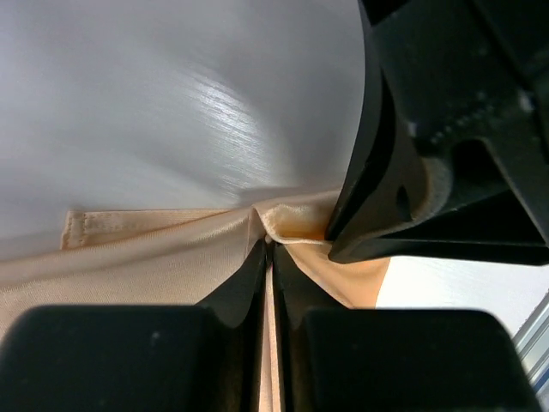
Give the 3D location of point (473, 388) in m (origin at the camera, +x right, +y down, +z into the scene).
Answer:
(0.018, 0.016, 0.030)

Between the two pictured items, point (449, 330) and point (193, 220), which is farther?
point (193, 220)

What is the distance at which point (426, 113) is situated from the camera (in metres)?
0.041

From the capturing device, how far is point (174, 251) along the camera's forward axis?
140mm

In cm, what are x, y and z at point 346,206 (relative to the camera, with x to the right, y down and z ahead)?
(2.6, -0.1, 12.4)

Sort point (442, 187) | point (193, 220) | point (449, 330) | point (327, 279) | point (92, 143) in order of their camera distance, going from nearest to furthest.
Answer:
1. point (449, 330)
2. point (442, 187)
3. point (92, 143)
4. point (193, 220)
5. point (327, 279)

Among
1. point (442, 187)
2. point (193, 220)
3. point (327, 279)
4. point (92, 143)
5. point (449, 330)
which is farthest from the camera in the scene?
point (327, 279)

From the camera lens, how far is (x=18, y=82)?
108mm

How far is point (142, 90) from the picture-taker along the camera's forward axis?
120mm

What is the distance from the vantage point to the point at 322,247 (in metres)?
0.155

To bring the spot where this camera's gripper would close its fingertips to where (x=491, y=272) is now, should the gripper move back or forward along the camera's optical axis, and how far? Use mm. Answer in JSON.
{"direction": "forward", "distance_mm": 67}

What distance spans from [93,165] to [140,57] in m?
0.043

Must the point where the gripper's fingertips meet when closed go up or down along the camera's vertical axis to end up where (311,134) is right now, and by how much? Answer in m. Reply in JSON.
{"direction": "up", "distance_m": 0.050}

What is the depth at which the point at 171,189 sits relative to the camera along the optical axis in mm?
136

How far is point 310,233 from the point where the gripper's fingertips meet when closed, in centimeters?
2.0

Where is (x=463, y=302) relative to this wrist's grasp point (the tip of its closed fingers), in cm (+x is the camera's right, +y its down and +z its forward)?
(12.8, 4.4, 7.1)

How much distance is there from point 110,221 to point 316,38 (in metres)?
0.108

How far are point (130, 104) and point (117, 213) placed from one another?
42mm

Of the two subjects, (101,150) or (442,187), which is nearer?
(442,187)

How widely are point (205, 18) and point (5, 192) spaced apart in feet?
0.309

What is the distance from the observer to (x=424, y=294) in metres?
0.205

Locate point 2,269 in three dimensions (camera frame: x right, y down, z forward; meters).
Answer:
(-0.102, 0.023, 0.124)

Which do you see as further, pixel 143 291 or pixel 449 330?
pixel 143 291

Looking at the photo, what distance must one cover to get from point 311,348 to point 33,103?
125 mm

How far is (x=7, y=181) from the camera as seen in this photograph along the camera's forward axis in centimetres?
11.8

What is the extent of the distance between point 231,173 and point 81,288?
0.244ft

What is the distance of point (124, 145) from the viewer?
0.408 feet
